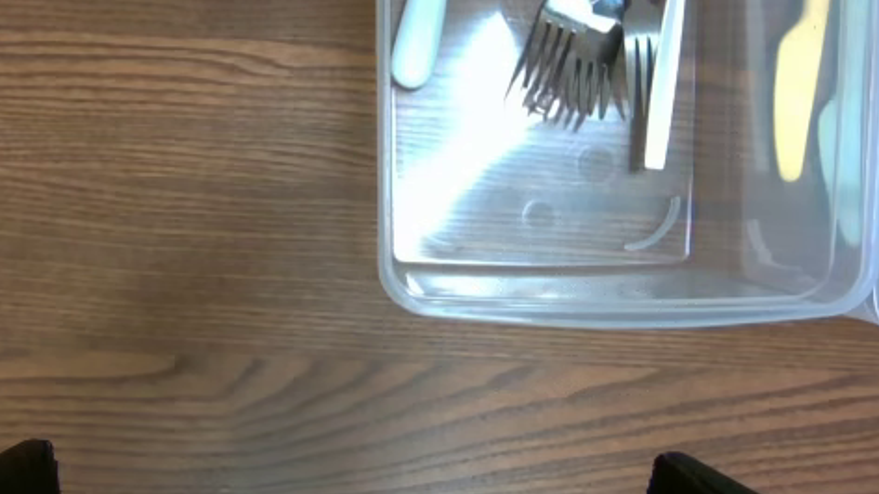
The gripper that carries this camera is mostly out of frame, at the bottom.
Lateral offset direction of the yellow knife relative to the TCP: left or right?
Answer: right
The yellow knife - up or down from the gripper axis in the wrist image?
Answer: up
